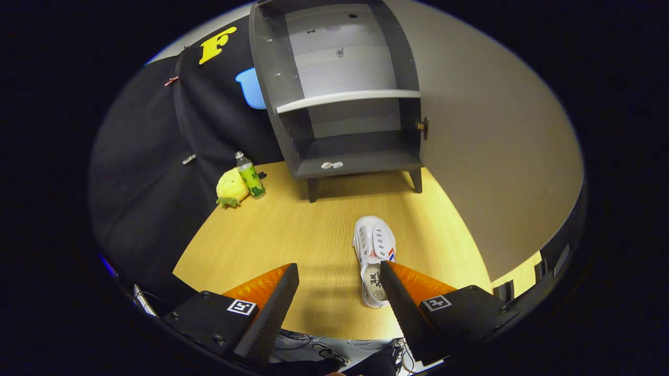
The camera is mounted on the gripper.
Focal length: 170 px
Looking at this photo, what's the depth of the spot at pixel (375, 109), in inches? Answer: It's 22.6in away.
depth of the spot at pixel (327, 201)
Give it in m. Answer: 0.511m or so.
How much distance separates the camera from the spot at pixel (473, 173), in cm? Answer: Estimated at 18.1cm.
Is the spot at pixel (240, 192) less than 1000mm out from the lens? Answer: Yes
